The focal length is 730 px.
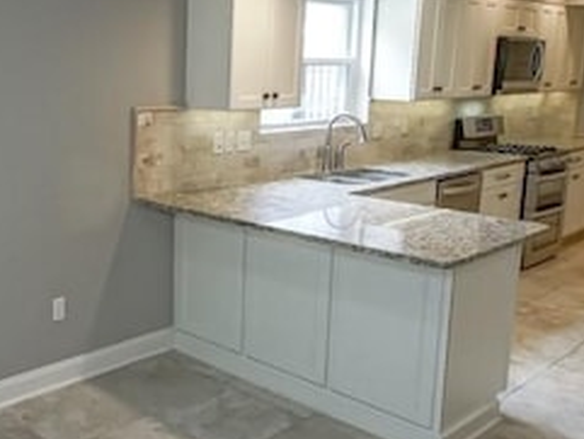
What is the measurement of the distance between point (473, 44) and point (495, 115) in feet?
4.24

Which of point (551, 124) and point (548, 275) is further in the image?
point (551, 124)

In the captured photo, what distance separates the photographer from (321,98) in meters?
5.30

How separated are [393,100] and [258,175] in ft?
4.67

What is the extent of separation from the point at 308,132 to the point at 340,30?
867 mm

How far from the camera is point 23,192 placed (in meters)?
3.35

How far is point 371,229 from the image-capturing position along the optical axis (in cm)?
359

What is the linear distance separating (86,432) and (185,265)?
4.00 feet

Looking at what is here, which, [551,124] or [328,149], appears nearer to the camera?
[328,149]

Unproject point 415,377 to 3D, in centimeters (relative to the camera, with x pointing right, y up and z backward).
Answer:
(51, -68, -340)

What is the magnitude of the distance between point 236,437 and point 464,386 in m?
1.03

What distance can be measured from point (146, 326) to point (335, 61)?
2365mm

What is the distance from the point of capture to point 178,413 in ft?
11.8

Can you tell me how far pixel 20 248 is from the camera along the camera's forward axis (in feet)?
11.1

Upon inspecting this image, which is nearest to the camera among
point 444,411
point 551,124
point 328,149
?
point 444,411

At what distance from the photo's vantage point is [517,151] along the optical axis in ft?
21.6

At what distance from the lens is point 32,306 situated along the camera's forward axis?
351 cm

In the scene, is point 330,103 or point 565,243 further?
point 565,243

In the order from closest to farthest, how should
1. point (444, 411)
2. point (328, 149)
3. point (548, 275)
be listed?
point (444, 411), point (328, 149), point (548, 275)

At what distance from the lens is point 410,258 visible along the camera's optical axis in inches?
124

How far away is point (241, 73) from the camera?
13.2ft

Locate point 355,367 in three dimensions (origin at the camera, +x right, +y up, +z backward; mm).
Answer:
(265, -689, -3587)

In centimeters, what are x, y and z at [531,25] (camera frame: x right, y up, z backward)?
(197, 167, -679)
